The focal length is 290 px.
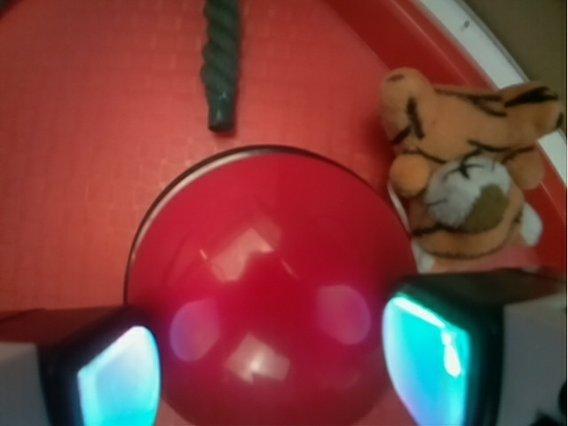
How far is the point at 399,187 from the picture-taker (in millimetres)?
87

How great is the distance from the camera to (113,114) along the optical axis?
101mm

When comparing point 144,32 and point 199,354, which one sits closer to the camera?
point 199,354

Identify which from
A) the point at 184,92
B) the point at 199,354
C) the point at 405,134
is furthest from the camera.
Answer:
the point at 184,92

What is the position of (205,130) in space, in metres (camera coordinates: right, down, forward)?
(-0.023, -0.031, 0.103)

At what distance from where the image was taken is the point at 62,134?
99 mm

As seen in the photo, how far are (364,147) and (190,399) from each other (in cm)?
9.5

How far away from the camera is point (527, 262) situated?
108 mm

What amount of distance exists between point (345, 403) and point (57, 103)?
0.13 meters

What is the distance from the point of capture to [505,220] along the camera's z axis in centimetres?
7.5

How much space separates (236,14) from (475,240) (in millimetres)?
104

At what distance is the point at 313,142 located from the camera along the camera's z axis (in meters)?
0.10

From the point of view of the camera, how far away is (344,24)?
110 millimetres

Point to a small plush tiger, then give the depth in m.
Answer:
(466, 173), 0.073 m

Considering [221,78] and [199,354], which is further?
[221,78]

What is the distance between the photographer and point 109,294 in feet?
0.32

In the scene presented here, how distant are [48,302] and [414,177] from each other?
0.409 feet

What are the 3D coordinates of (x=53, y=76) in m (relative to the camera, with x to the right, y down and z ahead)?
(-0.080, -0.052, 0.101)

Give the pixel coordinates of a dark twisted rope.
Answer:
(220, 62)
